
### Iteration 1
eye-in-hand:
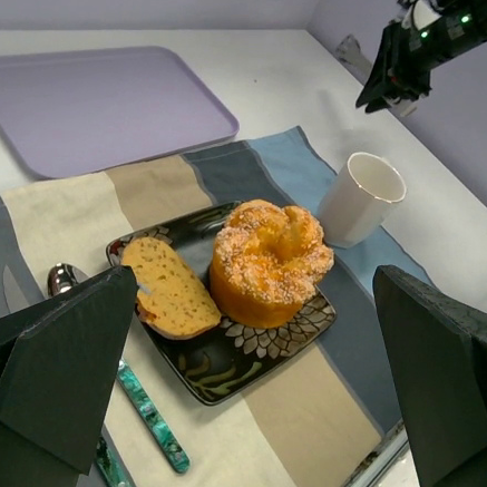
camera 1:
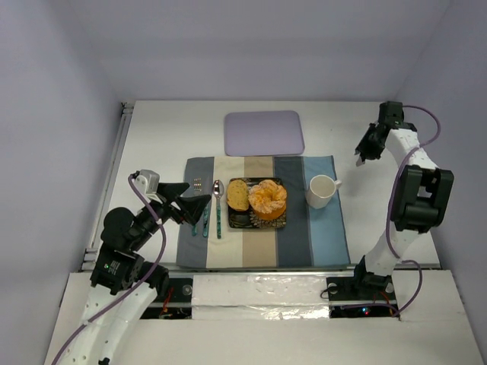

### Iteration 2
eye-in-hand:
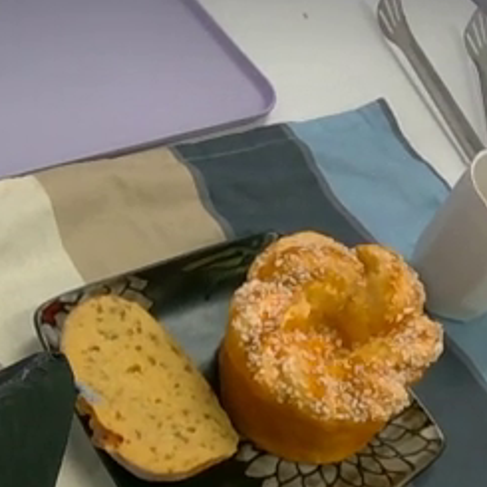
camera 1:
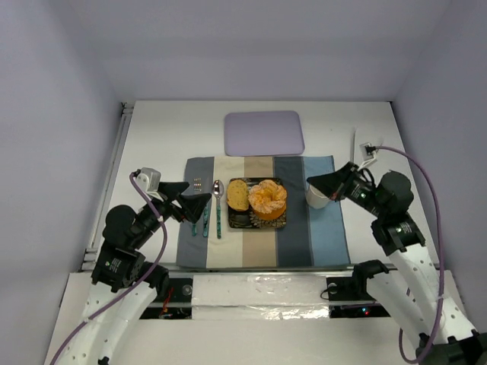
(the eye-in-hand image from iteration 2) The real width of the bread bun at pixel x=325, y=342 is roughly 11.0 cm.
